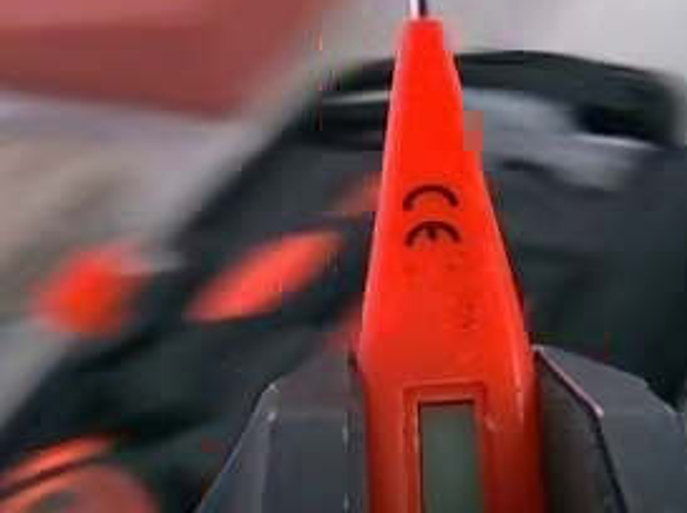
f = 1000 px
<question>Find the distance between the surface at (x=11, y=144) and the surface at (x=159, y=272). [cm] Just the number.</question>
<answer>13.9</answer>
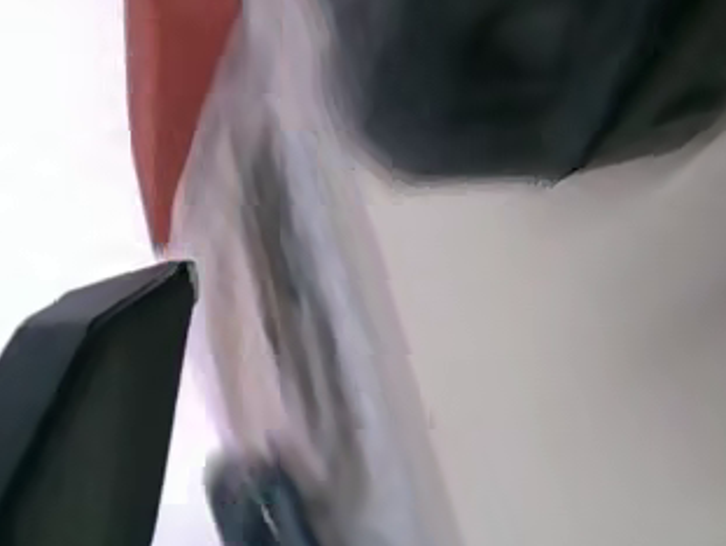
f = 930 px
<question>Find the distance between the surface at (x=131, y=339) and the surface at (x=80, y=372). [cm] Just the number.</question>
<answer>1.2</answer>
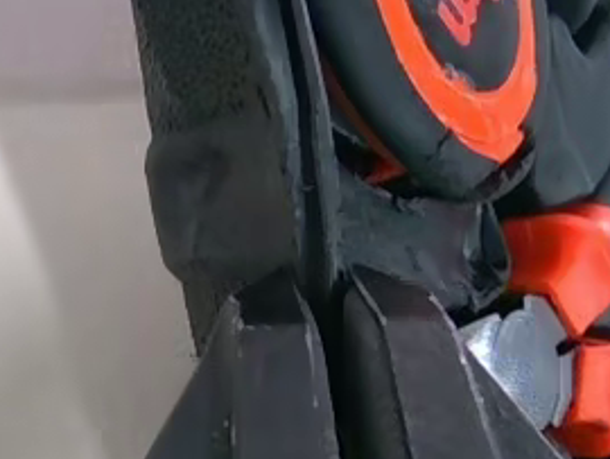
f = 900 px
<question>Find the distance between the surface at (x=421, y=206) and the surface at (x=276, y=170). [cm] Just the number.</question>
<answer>3.4</answer>
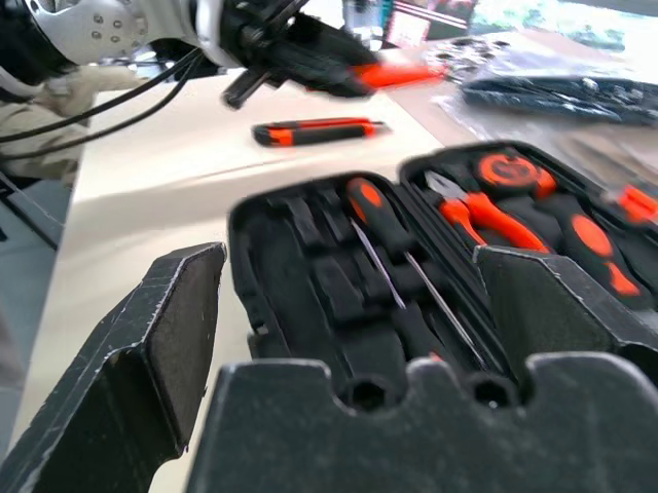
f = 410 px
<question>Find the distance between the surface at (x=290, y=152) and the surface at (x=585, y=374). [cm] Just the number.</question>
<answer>42.2</answer>
